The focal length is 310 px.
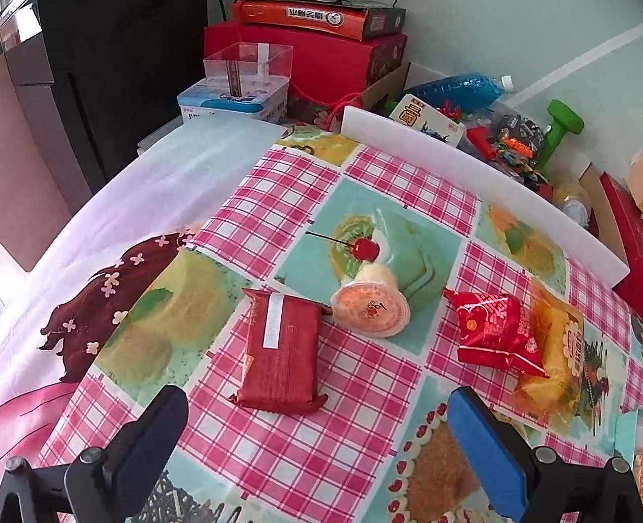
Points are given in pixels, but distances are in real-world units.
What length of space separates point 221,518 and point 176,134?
37.7cm

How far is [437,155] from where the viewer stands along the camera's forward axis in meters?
0.311

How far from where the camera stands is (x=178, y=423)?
8.7cm

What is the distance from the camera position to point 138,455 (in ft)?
0.203

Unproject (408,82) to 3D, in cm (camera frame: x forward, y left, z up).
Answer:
(53.4, -17.2, 36.0)

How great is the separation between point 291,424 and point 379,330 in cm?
8.2

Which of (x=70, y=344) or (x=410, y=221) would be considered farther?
(x=410, y=221)

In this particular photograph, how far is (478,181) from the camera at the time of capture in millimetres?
303

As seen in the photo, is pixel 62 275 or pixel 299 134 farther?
pixel 299 134

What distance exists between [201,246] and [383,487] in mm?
208

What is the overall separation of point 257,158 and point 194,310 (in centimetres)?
16.8

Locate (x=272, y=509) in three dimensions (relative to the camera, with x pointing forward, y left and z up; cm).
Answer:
(13.3, 2.7, -13.7)

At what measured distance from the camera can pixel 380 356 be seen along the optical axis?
19.7cm

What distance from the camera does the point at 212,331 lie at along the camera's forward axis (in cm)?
19.3

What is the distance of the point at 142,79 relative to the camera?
39.4 centimetres

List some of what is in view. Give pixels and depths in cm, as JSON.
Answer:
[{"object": "yellow bread bag", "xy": [554, 352], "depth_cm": 16.1}, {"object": "round jelly cup", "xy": [372, 306], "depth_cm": 18.6}, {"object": "checked tablecloth", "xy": [358, 439], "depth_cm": 16.3}, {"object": "dark red flat packet", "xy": [282, 352], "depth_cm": 16.6}, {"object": "shiny red pouch", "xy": [496, 335], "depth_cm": 16.4}]

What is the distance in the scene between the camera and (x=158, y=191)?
0.846 feet

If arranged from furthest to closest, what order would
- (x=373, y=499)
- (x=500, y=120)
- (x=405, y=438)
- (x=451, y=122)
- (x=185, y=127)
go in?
(x=500, y=120) > (x=451, y=122) > (x=185, y=127) > (x=405, y=438) > (x=373, y=499)
